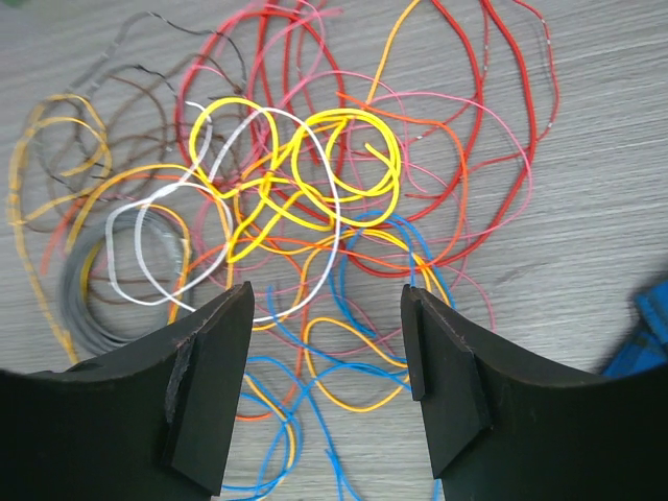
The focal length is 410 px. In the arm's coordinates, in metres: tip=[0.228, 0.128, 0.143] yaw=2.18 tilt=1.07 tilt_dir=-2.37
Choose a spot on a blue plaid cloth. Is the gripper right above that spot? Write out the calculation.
Blue plaid cloth: pixel (643, 352)
Where the gripper would land: (384, 309)
Offset right in the image: about 0.144 m
Offset up in the image: about -0.024 m
Image right, in the arm's axes = (cos(yaw), sin(yaw)) = (cos(2.18), sin(2.18)) = (-0.572, 0.820)
Image up, in the arm's axes = (-sin(yaw), cos(yaw)) = (-0.820, -0.572)
Move = offset right * image right + offset up * image up = 0.144 * (-0.572, 0.820) + (-0.024) * (-0.820, -0.572) = (-0.063, 0.132) m
New position = tip + move = (0.228, 0.128) + (-0.063, 0.132) = (0.165, 0.260) m
Distance to move = sqrt((-0.063)^2 + 0.132^2) = 0.146 m
Lined up (within 0.02 m)? 0.146 >= 0.02, so no
